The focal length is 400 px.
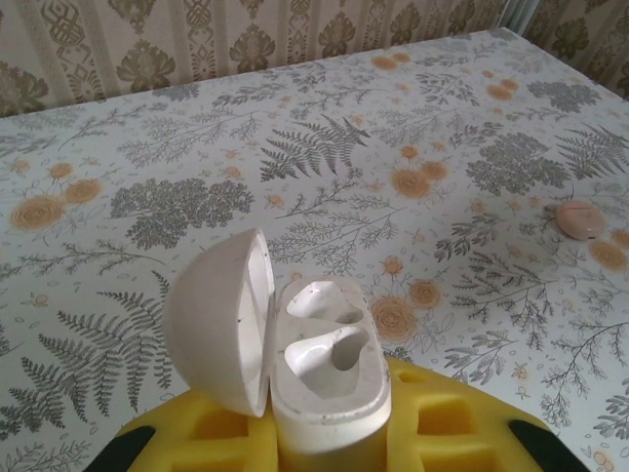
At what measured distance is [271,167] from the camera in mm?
435

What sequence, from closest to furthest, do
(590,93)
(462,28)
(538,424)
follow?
(538,424), (590,93), (462,28)

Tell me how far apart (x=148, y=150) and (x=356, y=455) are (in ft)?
1.41

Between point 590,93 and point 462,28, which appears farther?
point 462,28

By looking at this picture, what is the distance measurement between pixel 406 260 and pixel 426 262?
19 mm

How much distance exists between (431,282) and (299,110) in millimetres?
279

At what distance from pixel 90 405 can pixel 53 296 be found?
0.318 feet

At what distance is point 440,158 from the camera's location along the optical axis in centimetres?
48.0

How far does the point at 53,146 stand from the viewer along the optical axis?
0.42 meters

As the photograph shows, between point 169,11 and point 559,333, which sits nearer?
point 559,333

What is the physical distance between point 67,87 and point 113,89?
0.157 feet

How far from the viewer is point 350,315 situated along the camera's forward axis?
82 mm

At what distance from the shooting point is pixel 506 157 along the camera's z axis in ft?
1.63

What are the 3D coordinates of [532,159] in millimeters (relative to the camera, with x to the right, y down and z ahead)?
(280, -98, 503)

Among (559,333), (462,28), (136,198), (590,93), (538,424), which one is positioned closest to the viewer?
(538,424)

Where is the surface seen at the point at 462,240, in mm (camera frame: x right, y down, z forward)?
(150, 5, 401)

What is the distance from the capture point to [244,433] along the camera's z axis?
69 millimetres

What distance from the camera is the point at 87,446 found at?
0.25 m

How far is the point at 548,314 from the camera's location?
14.02 inches

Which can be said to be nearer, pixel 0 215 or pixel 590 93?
pixel 0 215

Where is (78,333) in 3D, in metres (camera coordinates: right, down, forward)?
(-0.174, 0.072, 0.298)

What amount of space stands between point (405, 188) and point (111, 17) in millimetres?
366

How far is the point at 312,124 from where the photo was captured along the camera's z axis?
492mm
